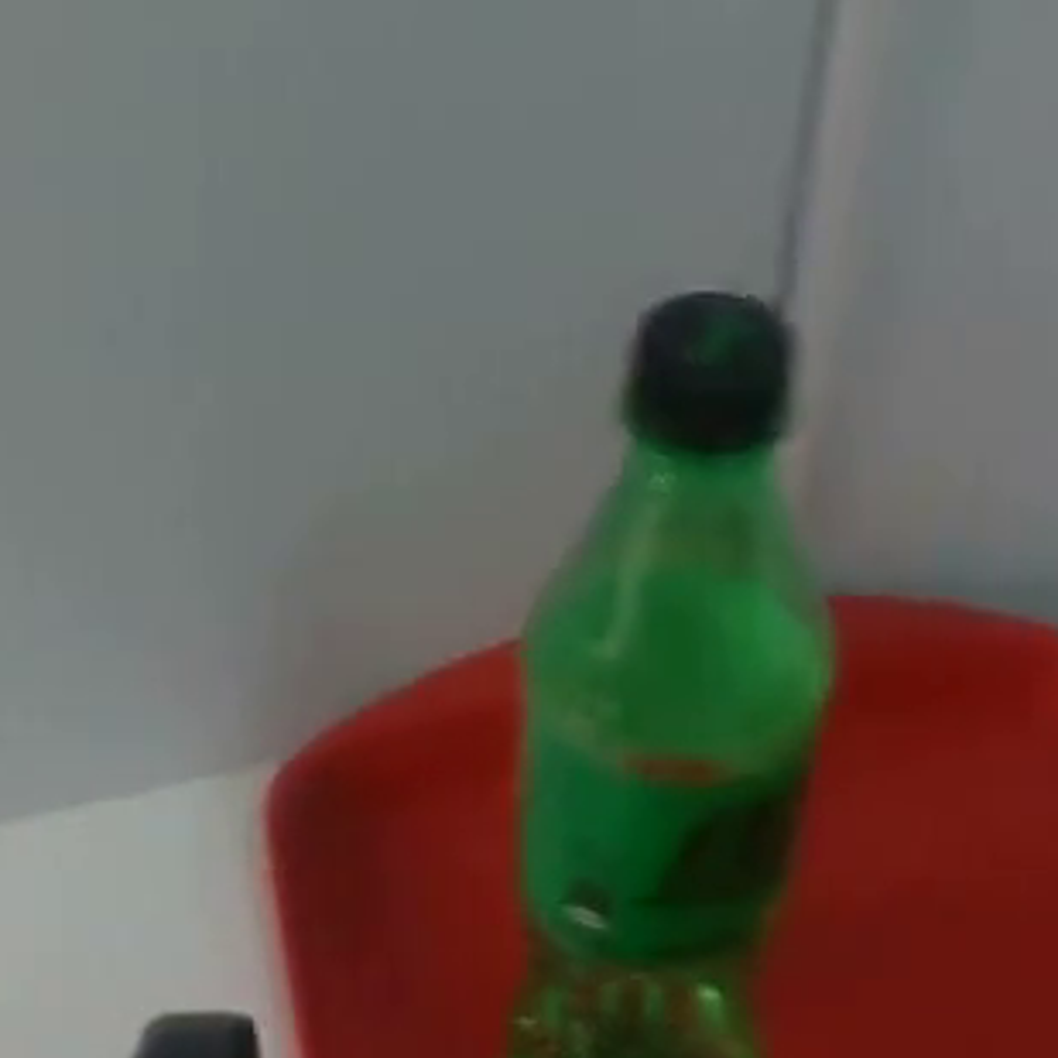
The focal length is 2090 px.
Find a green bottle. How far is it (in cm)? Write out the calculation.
Pixel: (676, 645)
Edge pixels: (526, 729), (813, 739)
Size in pixels = √((813 - 526)² + (739 - 729)²) = 287 px
Physical size ≈ 5.6 cm
Depth = focal length · physical size / size in pixels = 2090 · 5.6 / 287 = 40.8 cm
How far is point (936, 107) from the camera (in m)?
0.516
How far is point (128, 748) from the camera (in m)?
0.604
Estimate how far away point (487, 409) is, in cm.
55.0
